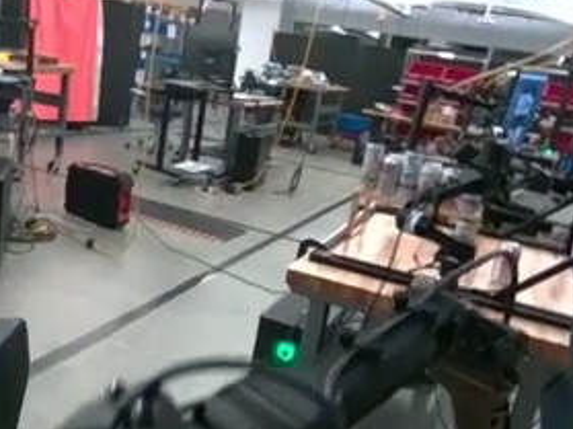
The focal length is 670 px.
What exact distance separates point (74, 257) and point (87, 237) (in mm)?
426

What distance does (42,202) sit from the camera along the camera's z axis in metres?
4.906

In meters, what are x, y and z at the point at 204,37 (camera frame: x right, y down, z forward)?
(-0.734, -1.554, 5.854)

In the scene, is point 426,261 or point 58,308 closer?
point 426,261

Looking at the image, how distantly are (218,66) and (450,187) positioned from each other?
4247 mm

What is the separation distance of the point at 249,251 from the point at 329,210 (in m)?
1.347

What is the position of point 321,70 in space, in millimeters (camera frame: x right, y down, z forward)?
(289, -1269, 6010)

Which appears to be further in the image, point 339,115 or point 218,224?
point 339,115

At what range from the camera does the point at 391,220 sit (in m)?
2.493

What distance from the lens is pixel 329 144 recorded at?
618.9cm

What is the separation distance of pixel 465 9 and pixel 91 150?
3.356 meters

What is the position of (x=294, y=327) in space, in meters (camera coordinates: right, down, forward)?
(0.023, 0.404, 2.396)

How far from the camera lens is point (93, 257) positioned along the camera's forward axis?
4.062m

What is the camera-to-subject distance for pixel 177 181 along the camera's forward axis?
239.89 inches

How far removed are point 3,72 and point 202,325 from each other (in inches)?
91.66

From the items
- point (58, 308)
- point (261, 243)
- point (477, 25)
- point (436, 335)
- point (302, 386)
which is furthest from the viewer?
point (477, 25)

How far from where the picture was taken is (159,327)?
3.306m

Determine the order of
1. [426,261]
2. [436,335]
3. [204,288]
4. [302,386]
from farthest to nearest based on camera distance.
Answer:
[204,288], [426,261], [436,335], [302,386]

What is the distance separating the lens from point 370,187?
2.357 metres

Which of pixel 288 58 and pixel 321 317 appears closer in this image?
pixel 321 317

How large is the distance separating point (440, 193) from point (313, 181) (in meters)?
4.465

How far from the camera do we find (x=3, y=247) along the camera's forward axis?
11.572 feet

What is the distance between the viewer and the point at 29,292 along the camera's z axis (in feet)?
11.251
